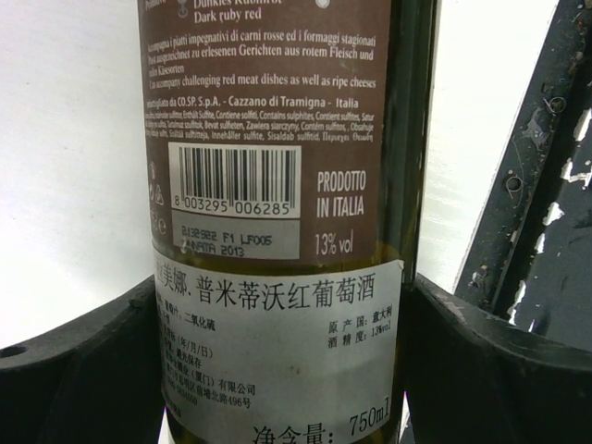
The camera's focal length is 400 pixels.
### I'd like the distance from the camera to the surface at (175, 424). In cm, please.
Approx. 10.0 cm

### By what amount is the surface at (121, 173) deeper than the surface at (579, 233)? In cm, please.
Approx. 2.8 cm

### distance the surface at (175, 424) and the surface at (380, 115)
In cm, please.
Approx. 8.9 cm

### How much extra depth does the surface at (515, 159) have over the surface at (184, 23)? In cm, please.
Approx. 8.2 cm

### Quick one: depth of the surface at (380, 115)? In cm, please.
Approx. 7.8 cm

